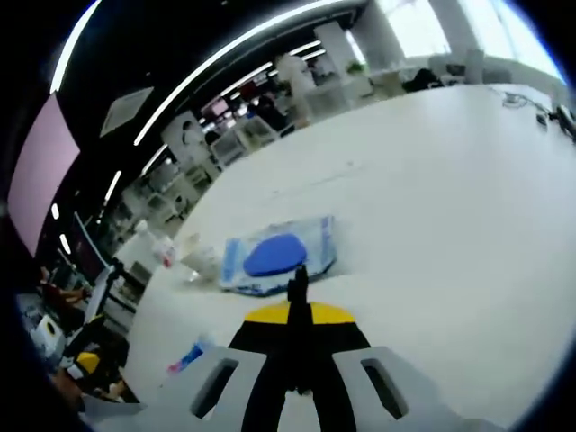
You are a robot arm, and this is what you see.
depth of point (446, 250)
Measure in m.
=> 0.173
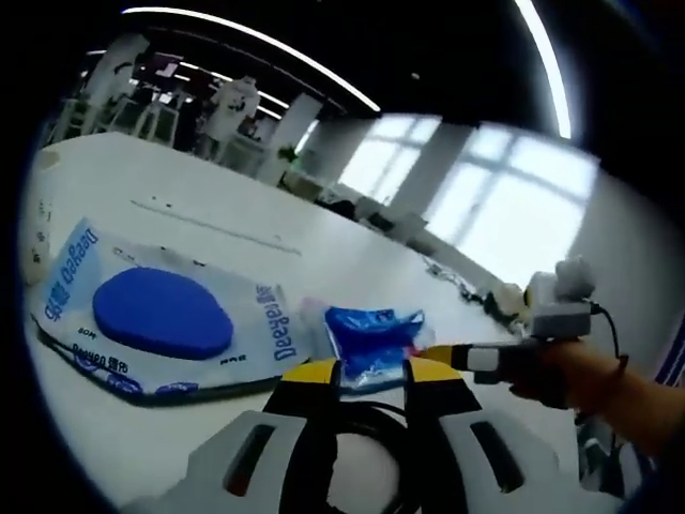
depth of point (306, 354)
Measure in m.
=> 0.141
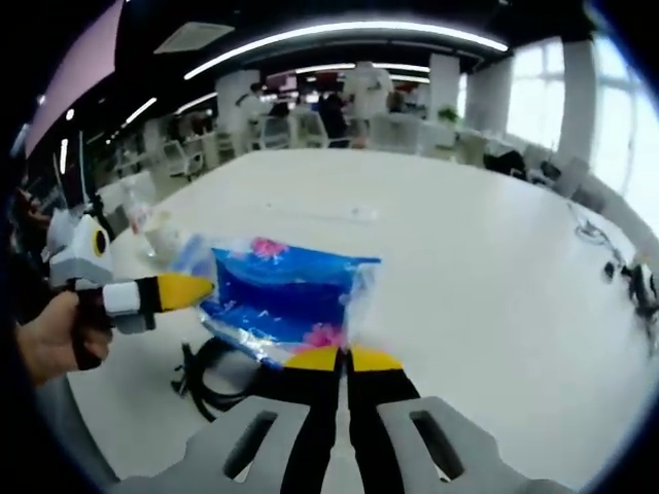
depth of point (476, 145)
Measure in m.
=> 2.328
